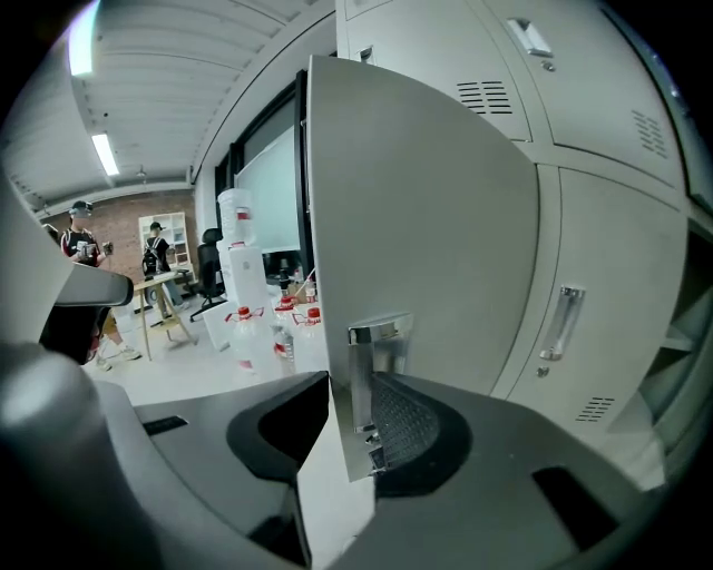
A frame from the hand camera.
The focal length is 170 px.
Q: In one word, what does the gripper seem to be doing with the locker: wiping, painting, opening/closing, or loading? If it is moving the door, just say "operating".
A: Operating
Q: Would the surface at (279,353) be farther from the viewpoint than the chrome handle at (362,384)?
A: Yes
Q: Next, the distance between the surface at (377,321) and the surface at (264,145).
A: 2.593 m
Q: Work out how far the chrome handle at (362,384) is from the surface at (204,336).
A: 2.129 m
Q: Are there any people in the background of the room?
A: Yes, people can be seen in the background on the left side.
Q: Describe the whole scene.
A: A gripper is at the shiny handle of an open grey locker door, with more closed lockers on the right. On the left is a bright room with a water dispenser, large clear bottles with red caps, a black office chair and a wooden table. People stand further back near a brick wall and a white shelf.
